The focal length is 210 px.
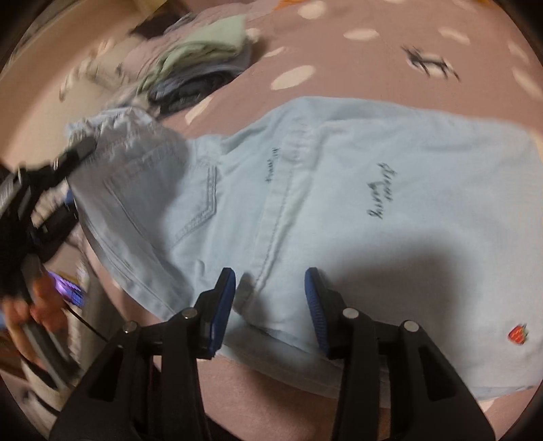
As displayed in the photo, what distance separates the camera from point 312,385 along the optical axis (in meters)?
0.089

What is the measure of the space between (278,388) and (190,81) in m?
0.482

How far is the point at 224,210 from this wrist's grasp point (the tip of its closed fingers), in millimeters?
75

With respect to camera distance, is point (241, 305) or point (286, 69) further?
point (286, 69)

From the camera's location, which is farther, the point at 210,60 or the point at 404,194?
the point at 210,60

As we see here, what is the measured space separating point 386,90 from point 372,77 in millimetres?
35

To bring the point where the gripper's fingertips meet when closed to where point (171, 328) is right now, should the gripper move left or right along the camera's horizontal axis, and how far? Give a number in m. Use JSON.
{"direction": "left", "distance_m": 0.040}

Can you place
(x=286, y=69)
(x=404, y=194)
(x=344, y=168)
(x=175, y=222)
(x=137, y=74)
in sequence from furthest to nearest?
(x=137, y=74)
(x=286, y=69)
(x=175, y=222)
(x=344, y=168)
(x=404, y=194)

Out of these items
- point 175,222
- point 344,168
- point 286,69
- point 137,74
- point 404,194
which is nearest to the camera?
point 404,194

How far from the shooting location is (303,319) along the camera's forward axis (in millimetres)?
109

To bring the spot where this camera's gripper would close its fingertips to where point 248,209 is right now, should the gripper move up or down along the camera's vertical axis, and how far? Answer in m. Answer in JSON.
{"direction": "up", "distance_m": 0.046}

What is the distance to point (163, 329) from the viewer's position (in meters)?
0.070

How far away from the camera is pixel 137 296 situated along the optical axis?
0.405 feet

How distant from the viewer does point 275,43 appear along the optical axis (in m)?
0.340

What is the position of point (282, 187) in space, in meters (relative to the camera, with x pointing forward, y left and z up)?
(0.141, -0.007, 0.024)

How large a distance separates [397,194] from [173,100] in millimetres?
466

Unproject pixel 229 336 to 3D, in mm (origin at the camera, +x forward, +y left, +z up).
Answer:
(123, 29, -78)

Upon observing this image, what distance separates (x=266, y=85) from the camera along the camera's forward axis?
0.851 ft

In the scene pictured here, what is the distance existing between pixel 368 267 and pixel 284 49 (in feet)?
1.377

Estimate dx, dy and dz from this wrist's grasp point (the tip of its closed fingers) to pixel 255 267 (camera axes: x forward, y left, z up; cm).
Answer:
(0.4, 1.2, 0.6)

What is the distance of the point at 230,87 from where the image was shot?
0.315 m

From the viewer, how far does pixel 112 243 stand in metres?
0.114

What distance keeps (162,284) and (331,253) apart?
12.1cm

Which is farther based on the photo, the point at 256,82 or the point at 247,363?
the point at 256,82

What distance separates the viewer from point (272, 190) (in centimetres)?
14.3

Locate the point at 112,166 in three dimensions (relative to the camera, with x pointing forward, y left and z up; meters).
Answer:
(0.143, 0.147, 0.051)
